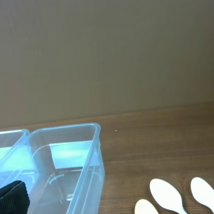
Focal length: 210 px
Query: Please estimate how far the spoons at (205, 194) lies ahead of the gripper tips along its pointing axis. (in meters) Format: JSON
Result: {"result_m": 0.178}
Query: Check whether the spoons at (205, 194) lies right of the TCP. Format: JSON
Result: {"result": true}
